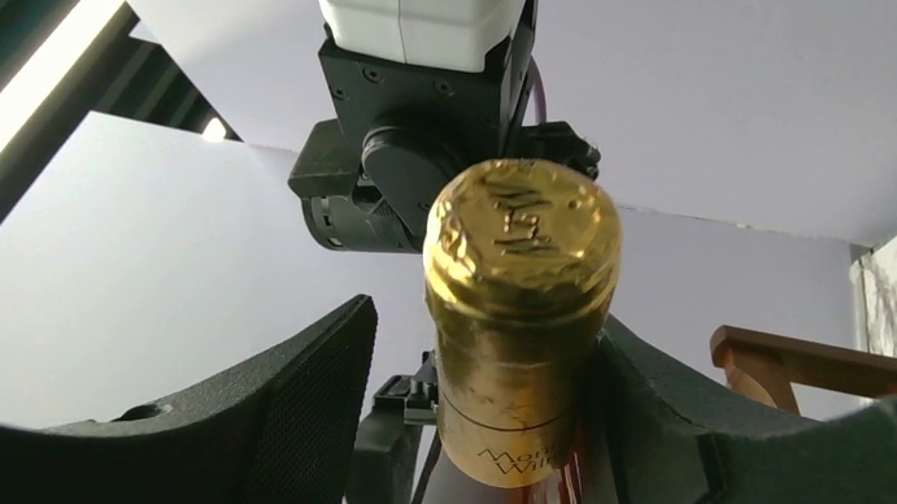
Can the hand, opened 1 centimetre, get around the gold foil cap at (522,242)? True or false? false
